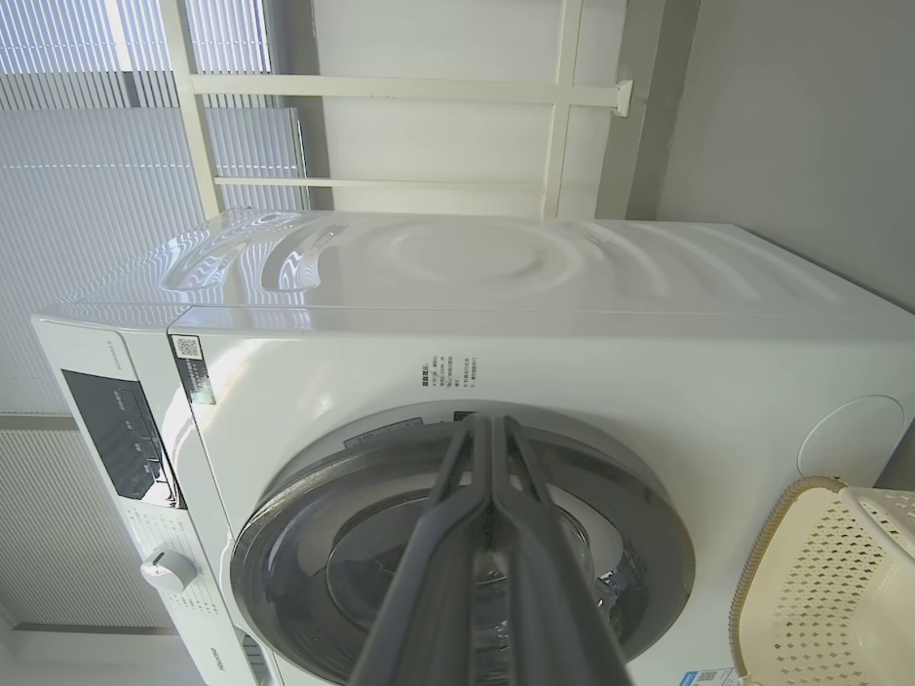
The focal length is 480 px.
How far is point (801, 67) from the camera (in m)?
0.65
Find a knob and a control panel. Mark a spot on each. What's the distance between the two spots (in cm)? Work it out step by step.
Knob: at (168, 571), depth ≈ 47.8 cm
Control panel: at (120, 435), depth ≈ 41.9 cm
Difference across the image ≈ 15.1 cm
Depth difference = 47.8 - 41.9 = 5.9 cm
Distance = sqrt(difference across the image^2 + depth difference^2) = sqrt(15.1^2 + 5.9^2) = 16.2 cm
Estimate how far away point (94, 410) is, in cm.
40.6
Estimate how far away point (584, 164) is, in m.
1.18
